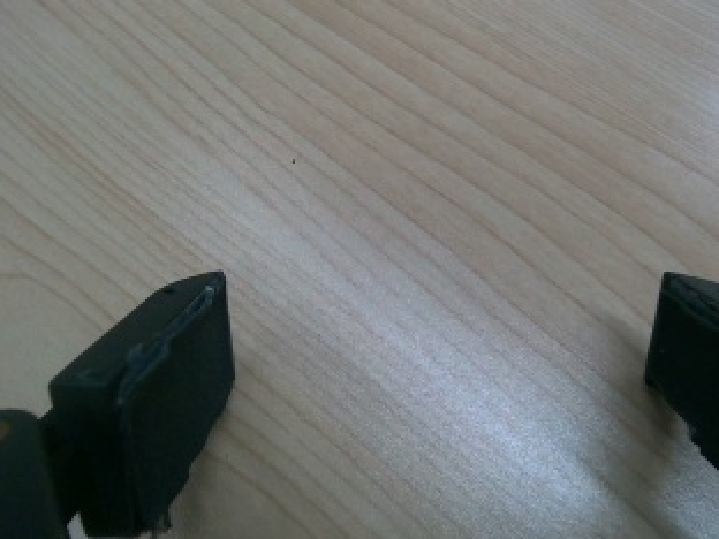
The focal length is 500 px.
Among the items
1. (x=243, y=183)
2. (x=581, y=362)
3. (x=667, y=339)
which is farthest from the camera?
(x=243, y=183)

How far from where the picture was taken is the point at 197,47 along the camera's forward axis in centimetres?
15.2

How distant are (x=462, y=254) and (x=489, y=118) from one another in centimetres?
4.3

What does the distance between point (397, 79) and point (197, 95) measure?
0.184ft

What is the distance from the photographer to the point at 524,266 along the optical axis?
0.362 ft

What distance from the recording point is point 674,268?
0.352ft

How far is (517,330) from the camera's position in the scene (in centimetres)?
10.3

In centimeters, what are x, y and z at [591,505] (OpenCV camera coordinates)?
(4.2, 4.3, 8.7)

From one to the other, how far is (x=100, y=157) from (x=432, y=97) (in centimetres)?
8.8

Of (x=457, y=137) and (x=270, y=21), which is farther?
(x=270, y=21)

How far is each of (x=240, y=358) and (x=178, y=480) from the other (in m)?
0.036

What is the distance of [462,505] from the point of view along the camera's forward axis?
0.089 meters

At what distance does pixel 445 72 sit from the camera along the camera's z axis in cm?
14.1

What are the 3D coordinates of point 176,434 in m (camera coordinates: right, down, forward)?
(-0.025, 0.022, 0.070)

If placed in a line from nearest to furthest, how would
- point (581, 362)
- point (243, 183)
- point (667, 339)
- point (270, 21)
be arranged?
point (667, 339)
point (581, 362)
point (243, 183)
point (270, 21)

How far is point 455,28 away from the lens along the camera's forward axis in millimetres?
149

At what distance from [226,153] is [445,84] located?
6.3 cm

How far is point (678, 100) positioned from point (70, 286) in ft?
0.526

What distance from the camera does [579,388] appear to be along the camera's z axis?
0.097 m

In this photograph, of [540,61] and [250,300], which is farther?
[540,61]

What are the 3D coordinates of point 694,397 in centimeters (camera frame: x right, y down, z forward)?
(5.1, 2.0, 7.3)

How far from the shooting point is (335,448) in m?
0.095

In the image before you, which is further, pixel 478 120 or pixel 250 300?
pixel 478 120
